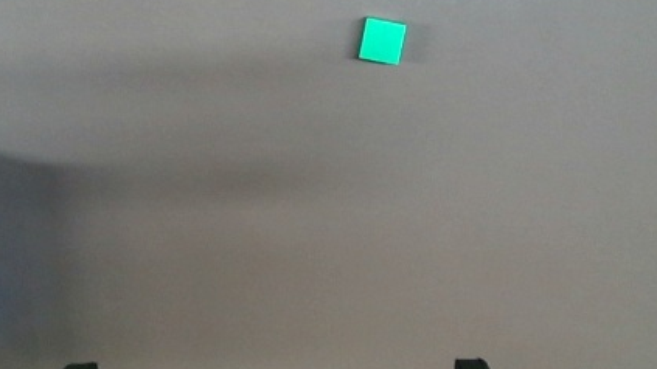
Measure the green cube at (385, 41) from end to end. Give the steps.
Actual size ≈ 3.6 cm
Edge pixels: (362, 37), (403, 45)
Size in pixels = sqrt((403 - 362)^2 + (45 - 37)^2) = 42 px
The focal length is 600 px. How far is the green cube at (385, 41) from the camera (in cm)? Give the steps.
Distance = focal length * actual size / size in pixels = 600 * 3.6 / 42 = 51.4 cm
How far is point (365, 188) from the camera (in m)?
0.59
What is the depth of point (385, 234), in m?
0.60
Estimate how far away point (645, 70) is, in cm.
54.1
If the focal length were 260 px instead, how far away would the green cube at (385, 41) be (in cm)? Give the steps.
Distance = focal length * actual size / size in pixels = 260 * 3.6 / 42 = 22.3 cm
